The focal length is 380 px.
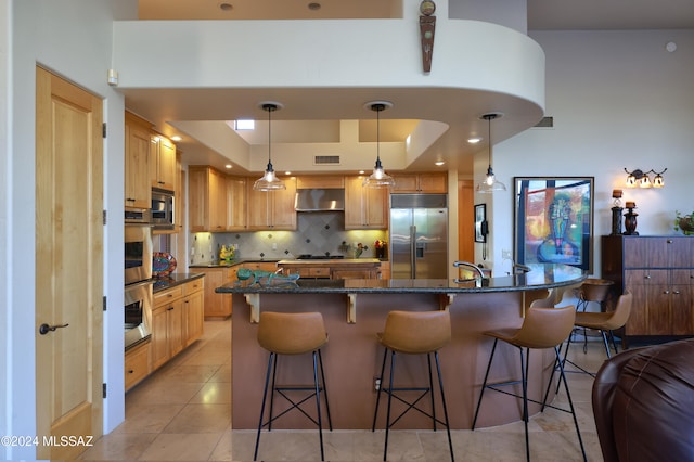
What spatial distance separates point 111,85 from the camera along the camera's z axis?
265cm

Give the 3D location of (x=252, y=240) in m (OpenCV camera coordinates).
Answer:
(-1.79, 0.17, 7.14)

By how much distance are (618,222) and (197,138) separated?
4.97m

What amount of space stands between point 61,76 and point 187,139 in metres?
1.98

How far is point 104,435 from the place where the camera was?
262cm

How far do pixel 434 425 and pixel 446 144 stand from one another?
3025mm

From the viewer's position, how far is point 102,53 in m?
2.58

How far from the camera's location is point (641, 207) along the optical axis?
15.2ft

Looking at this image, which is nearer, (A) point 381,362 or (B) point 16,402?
(B) point 16,402

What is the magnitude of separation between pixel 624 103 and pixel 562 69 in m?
0.87

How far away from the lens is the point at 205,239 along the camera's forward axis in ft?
21.3

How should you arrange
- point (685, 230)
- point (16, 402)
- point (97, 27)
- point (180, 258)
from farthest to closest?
1. point (180, 258)
2. point (685, 230)
3. point (97, 27)
4. point (16, 402)

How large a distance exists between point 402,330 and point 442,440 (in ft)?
3.04

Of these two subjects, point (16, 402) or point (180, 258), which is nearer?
point (16, 402)

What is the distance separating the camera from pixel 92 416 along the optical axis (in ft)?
8.30

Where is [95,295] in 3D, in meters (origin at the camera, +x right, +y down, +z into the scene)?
(-1.68, 0.43, 2.54)

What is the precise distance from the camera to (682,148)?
468 centimetres

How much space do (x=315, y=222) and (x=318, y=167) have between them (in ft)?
4.01

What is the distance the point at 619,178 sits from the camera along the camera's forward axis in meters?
4.65

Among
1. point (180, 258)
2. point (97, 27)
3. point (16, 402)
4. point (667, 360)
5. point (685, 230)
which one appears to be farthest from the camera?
point (180, 258)

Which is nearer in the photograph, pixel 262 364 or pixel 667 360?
pixel 667 360

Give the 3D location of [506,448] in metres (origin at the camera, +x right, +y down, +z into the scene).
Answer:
(1.05, 1.43, 2.50)

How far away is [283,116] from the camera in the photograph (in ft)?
11.1
